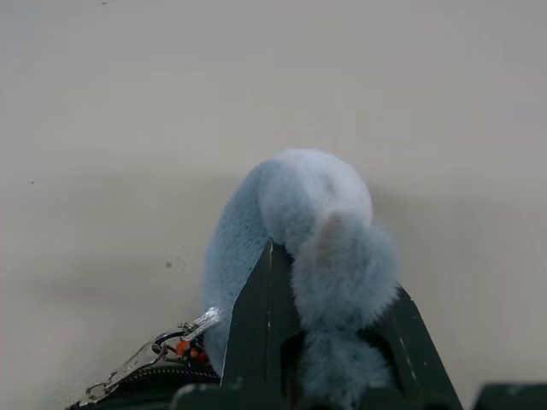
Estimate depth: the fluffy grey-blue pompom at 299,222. 80mm
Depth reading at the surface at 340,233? 67mm
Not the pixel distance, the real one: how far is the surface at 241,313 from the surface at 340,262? 21mm
